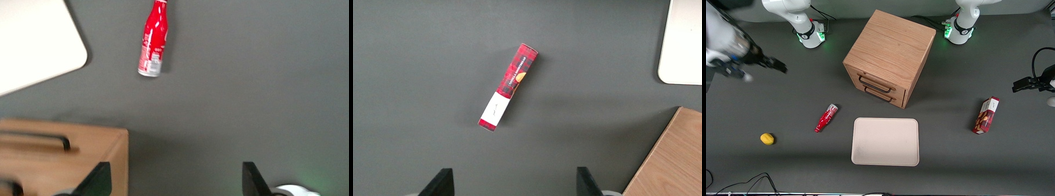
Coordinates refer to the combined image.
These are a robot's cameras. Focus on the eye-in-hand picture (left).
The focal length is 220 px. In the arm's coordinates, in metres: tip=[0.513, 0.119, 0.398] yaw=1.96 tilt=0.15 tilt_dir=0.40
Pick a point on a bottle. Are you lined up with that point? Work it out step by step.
Bottle: pixel (154, 34)
Going straight down, the gripper lands at: (184, 65)
Gap right in the picture: about -0.062 m
Gap up in the picture: about 0.077 m
Picture right, in the arm's axes = (cos(yaw), sin(yaw)) = (cos(1.96), sin(1.96)) = (-0.379, 0.925)
Picture up, in the arm's axes = (-sin(yaw), cos(yaw)) = (-0.925, -0.379)
Move = gap right * picture right + gap up * picture up = -0.062 * (-0.379, 0.925) + 0.077 * (-0.925, -0.379) = (-0.048, -0.087) m
New position = tip + move = (0.513, 0.119) + (-0.048, -0.087) = (0.465, 0.032) m
Distance to move = sqrt((-0.048)^2 + (-0.087)^2) = 0.099 m
Lined up (within 0.02 m)? 0.099 >= 0.02, so no
